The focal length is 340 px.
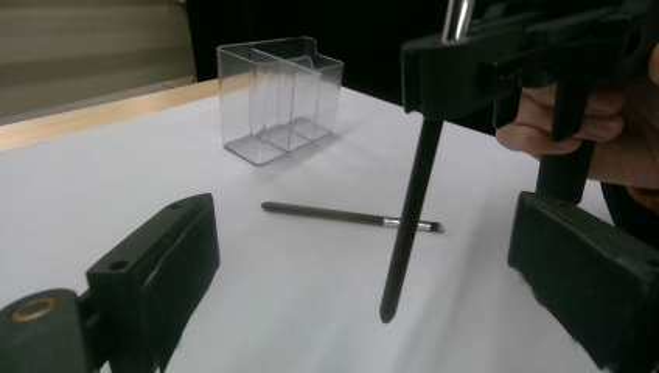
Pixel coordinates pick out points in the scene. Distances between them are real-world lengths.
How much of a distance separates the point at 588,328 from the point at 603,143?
0.17m

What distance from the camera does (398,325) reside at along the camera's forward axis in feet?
0.67

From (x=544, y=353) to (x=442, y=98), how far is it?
0.19 m

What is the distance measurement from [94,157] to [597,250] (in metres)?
0.36

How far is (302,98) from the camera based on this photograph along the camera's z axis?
1.102 feet

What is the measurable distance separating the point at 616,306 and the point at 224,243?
22.2 centimetres

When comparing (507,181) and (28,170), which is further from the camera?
(507,181)

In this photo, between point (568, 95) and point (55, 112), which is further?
point (55, 112)

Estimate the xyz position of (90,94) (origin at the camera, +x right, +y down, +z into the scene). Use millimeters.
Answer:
(-950, -369, 1327)

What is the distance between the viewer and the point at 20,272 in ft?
0.65

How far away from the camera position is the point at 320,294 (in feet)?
0.71

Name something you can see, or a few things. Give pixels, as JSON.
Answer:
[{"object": "black handle", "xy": [407, 226]}]

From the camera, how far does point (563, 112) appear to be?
0.13 meters

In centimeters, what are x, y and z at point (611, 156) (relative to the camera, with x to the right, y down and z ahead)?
(15.8, -1.7, 18.8)

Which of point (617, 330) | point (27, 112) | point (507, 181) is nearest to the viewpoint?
point (617, 330)

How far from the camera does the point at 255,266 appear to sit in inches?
8.97

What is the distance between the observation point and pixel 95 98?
1348 mm

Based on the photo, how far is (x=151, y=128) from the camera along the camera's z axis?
36.5cm
